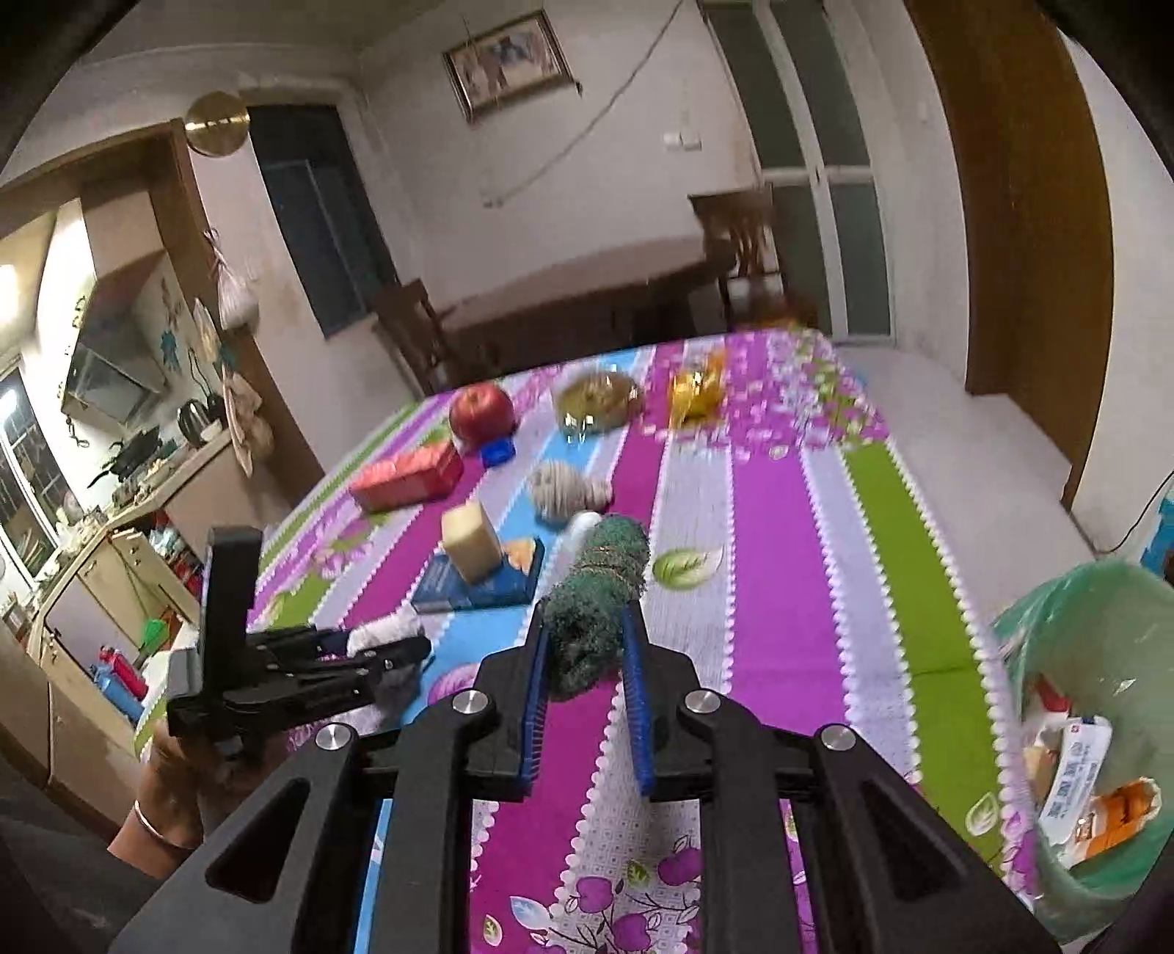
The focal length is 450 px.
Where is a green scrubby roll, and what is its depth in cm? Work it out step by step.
Pixel: (599, 606)
Endpoints: (546, 595), (621, 618)
Span in the image = sqrt((621 - 546)**2 + (618 - 595)**2) = 78 px
Physical span ~ 2.1 cm
Depth = focal length * physical span / span in the image = 450 * 2.1 / 78 = 12.1 cm
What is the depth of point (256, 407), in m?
1.38
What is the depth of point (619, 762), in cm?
19.2
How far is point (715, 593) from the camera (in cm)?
26.2
